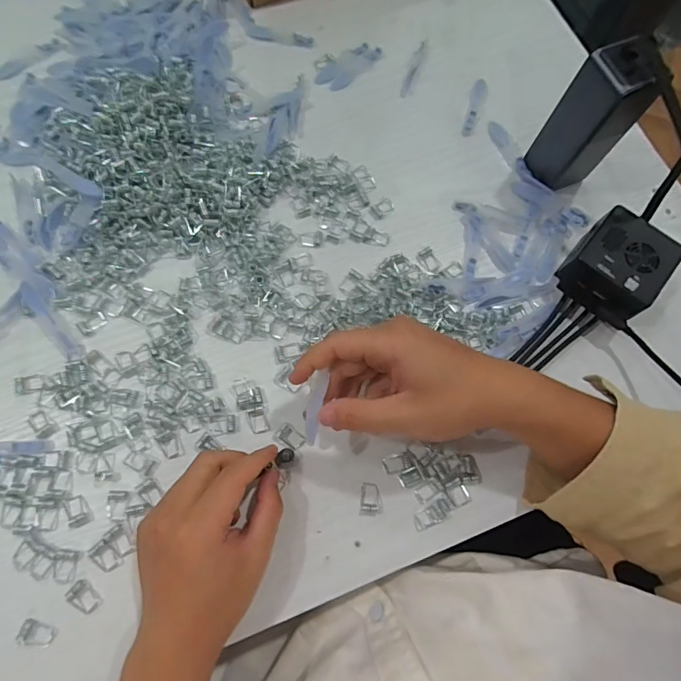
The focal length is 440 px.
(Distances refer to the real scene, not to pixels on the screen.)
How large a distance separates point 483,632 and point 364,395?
7.51 inches

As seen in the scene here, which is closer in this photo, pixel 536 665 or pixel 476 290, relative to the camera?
pixel 536 665

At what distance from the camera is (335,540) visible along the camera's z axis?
1.164ft

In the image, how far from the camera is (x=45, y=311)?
39.4 cm

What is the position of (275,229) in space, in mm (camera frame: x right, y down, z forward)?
(-63, -108, 430)

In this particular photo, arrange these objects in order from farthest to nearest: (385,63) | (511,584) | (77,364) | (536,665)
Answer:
1. (385,63)
2. (77,364)
3. (511,584)
4. (536,665)

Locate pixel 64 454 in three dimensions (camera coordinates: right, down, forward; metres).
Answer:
(-0.226, 0.093, 0.361)

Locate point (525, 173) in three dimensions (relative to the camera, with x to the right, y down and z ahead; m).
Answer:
(0.191, -0.173, 0.460)

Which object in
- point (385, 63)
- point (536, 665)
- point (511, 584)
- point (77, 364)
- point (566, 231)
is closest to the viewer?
point (536, 665)

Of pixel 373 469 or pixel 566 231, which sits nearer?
pixel 373 469

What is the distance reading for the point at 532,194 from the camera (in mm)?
456

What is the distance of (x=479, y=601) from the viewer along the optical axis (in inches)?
13.29

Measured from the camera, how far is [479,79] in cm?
50.0

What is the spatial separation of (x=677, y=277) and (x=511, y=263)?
0.16 m

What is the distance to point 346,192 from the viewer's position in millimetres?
449

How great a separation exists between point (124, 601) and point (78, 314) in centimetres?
24.1

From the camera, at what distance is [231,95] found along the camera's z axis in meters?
0.48

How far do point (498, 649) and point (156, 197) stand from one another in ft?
1.51

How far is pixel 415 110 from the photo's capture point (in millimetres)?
488

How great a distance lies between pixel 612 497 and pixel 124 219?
1.524 ft

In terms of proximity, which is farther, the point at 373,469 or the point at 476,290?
the point at 476,290

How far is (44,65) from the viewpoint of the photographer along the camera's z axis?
48.4 cm

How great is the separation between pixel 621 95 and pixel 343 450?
357mm
